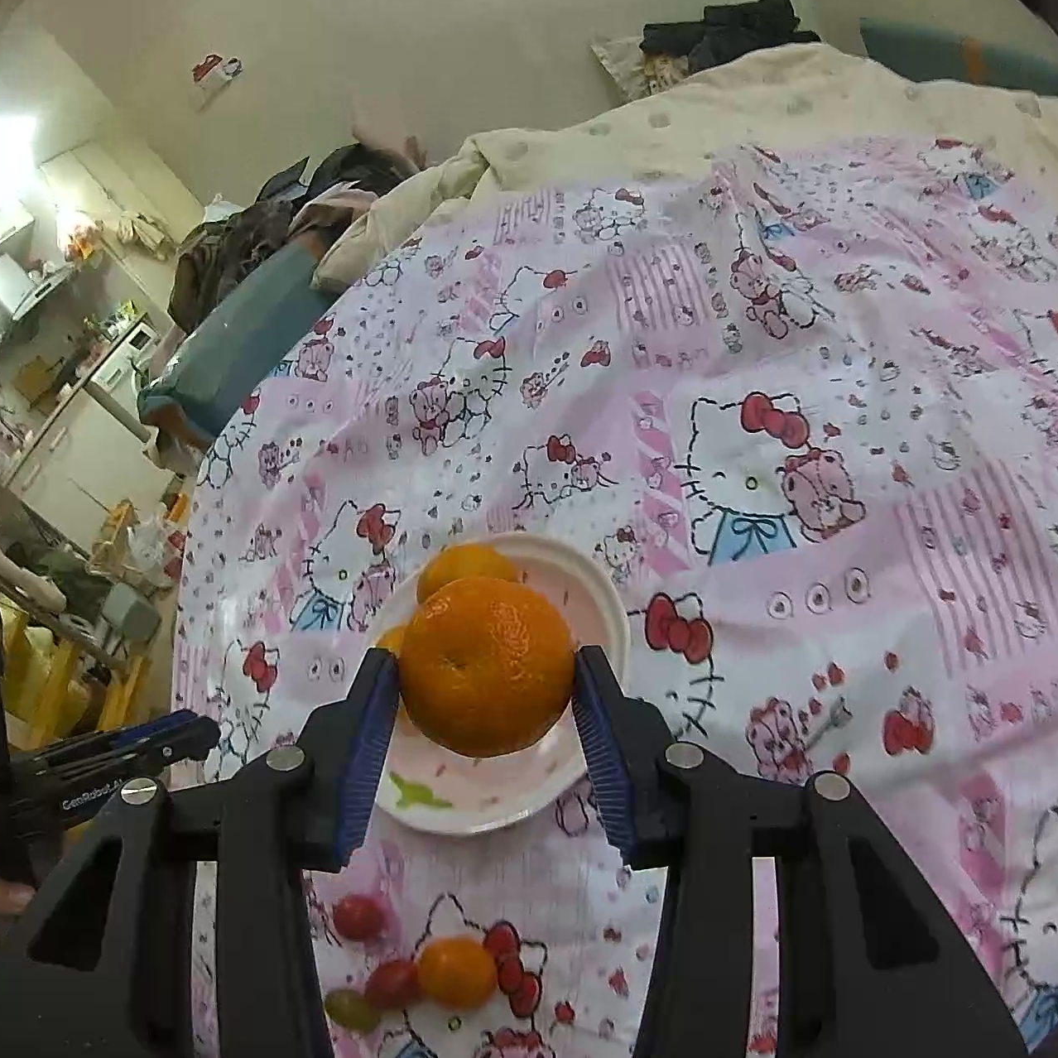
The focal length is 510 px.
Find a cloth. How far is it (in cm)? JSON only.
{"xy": [801, 391], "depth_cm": 29.0}
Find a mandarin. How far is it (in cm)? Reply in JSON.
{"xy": [488, 652], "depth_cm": 11.2}
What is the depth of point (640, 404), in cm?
37.5
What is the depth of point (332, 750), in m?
0.080
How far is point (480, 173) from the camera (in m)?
0.786
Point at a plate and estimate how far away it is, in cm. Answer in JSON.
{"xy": [438, 791], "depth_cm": 27.8}
